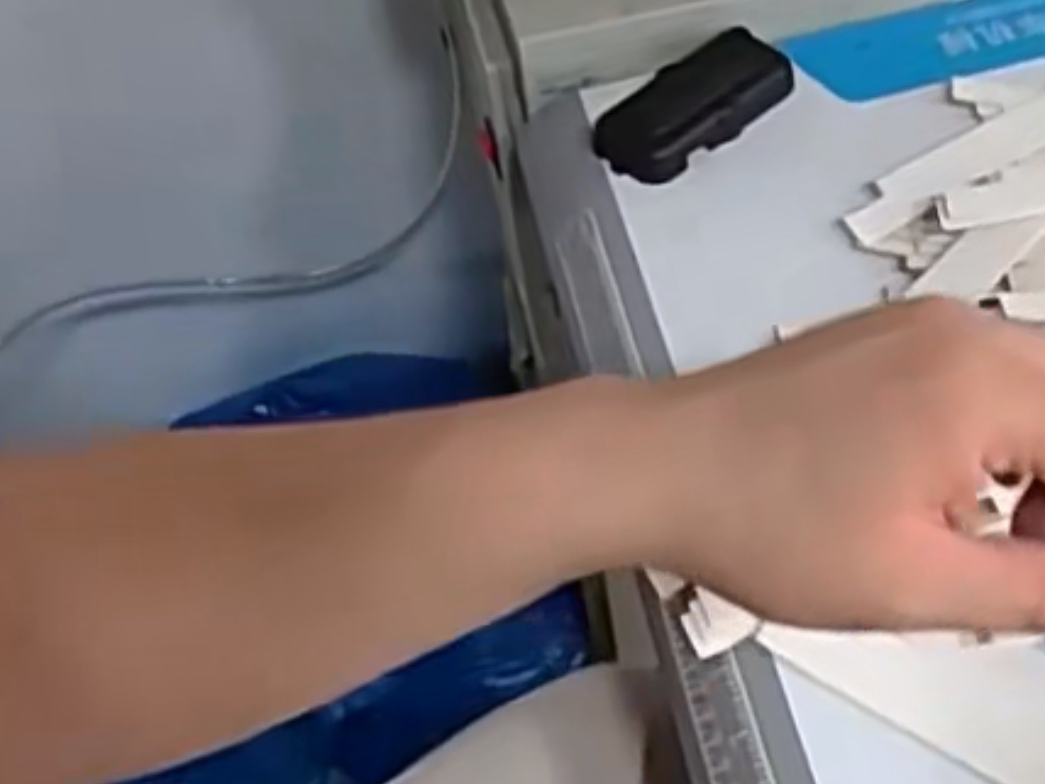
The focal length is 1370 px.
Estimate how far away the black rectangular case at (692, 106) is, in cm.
71.1
